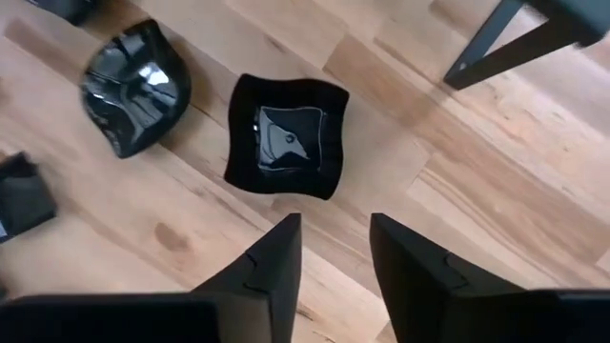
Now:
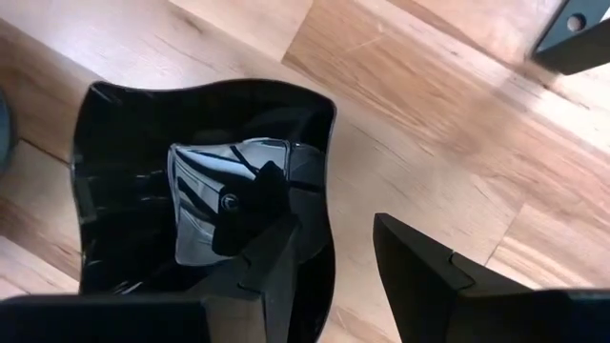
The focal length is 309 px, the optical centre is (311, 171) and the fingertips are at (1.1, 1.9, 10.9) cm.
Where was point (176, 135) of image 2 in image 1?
[268, 102]
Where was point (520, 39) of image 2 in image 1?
[439, 71]
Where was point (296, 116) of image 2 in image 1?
[329, 98]
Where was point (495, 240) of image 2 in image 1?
[419, 168]
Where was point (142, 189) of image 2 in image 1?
[250, 127]
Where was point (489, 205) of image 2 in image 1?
[418, 150]
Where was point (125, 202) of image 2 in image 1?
[245, 135]
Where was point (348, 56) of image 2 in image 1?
[355, 70]
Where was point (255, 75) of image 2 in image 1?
[309, 76]
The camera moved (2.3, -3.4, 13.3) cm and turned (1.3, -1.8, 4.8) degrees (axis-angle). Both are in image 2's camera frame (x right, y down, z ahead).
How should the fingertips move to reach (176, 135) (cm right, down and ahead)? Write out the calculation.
Same point in image 1: (268, 102)
Lens distortion: small
Without the rotation = (268, 102) rotated by (-1.3, 1.8, -4.8) degrees = (273, 113)
Parallax in x = 273 - 176 = 97 px
Pixels from centre = 273 - 311 = -38 px
Depth = (focal length * move right - pixels from centre * move ahead) / parallax = (309 * 2.3 - (-38) * 13.3) / 97 = (710.7 - (-505.4)) / 97 = 1216.1 / 97 = 12.5 cm
Right of the camera = (x - centre x) * depth / focal length = (176 - 311) * 12.5 / 309 = -5.5 cm
Down from the camera = (y - centre y) * depth / focal length = (135 - 171) * 12.5 / 309 = -1.5 cm
From the fingertips = (right, down, depth) - fingertips = (-5.5, -1.5, 12.5) - (1.1, 1.9, 10.9) = (-6.6, -3.4, 1.6) cm
Between the fingers? no
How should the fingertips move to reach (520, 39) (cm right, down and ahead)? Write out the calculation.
Same point in image 1: (439, 71)
Lens distortion: small
Without the rotation = (439, 71) rotated by (-1.3, 1.8, -4.8) degrees = (441, 67)
Parallax in x = 441 - 520 = -79 px
Pixels from centre = 441 - 311 = 130 px
Depth = (focal length * move right - pixels from centre * move ahead) / parallax = (309 * 2.3 - 130 * 13.3) / (-79) = (710.7 - 1729) / (-79) = -1018.3 / (-79) = 12.9 cm
Right of the camera ~ 8.9 cm
Down from the camera ~ -5.6 cm
From the fingertips = (right, down, depth) - fingertips = (8.9, -5.6, 12.9) - (1.1, 1.9, 10.9) = (7.8, -7.5, 2.0) cm
Between the fingers? no
